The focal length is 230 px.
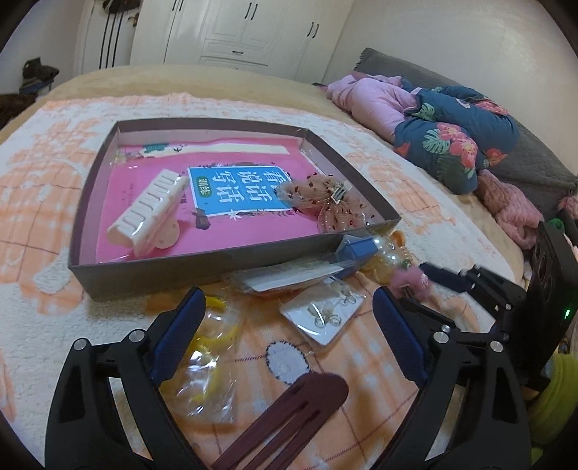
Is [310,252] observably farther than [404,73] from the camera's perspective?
No

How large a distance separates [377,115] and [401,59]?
61.12 inches

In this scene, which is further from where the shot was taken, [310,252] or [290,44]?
[290,44]

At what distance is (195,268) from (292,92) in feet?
3.546

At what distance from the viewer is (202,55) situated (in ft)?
5.576

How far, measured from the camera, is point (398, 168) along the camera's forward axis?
19.43 inches

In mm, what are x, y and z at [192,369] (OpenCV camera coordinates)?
(-51, 72, 97)

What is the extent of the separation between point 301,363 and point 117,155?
0.968ft

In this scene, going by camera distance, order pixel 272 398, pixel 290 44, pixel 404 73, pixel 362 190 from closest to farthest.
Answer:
pixel 272 398
pixel 362 190
pixel 404 73
pixel 290 44

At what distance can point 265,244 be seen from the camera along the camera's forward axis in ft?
0.472

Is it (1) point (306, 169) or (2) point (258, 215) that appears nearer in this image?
(2) point (258, 215)

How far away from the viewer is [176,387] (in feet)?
0.289

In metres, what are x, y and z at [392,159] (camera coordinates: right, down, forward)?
(0.276, -0.200, 0.534)

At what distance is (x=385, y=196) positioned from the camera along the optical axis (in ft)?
1.133

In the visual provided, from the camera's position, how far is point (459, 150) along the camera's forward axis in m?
0.509

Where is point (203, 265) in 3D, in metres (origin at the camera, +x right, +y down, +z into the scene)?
(-0.052, 0.019, 0.131)

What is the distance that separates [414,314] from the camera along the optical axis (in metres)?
0.083

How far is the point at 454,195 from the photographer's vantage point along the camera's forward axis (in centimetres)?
58.0

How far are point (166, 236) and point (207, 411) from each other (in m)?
0.124

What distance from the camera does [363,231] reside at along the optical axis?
189mm

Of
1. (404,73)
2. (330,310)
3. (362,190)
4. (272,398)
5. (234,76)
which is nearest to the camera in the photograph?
(272,398)

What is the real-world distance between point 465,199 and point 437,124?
10.96 inches

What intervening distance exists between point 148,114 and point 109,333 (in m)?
0.382
